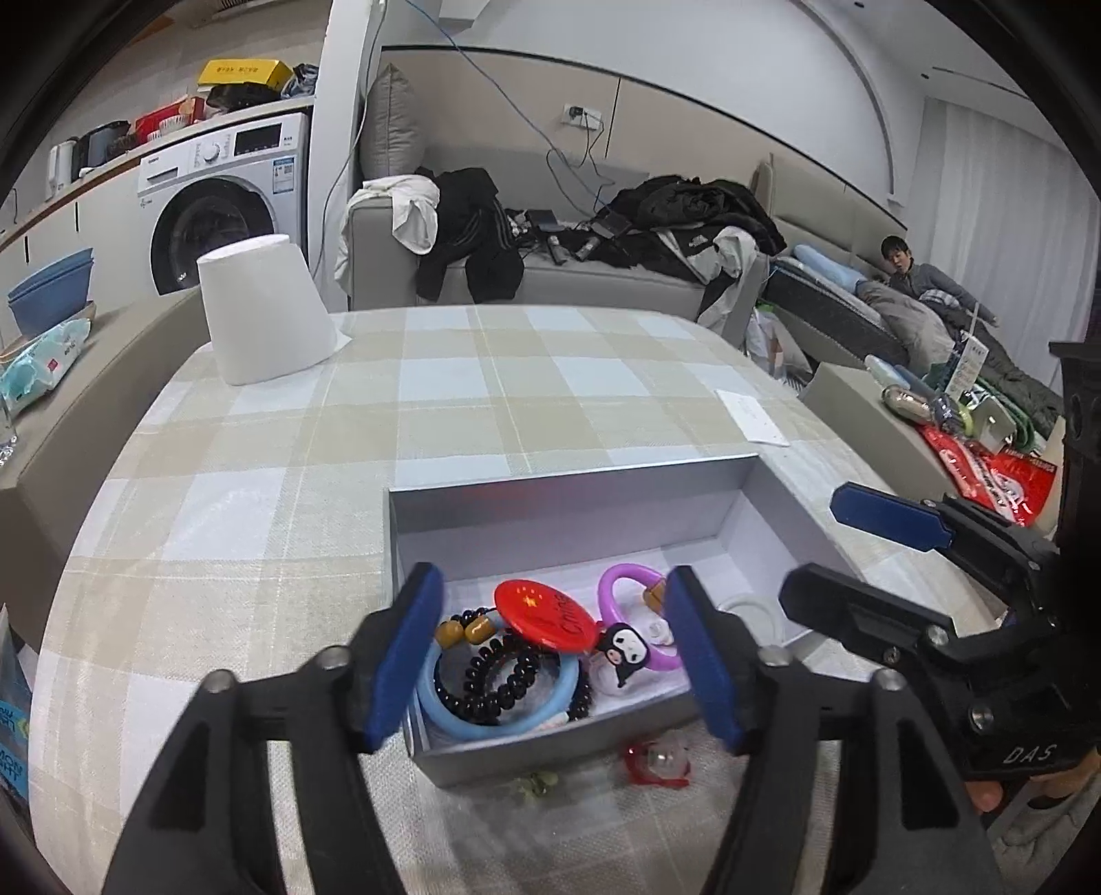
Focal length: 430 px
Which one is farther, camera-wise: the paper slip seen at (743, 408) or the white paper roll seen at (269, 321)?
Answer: paper slip
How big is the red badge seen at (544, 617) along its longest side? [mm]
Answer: 41
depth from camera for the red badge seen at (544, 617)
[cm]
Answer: 14.9
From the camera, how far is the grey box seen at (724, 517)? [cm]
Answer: 22.9
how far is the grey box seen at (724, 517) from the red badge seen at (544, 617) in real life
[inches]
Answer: 5.2
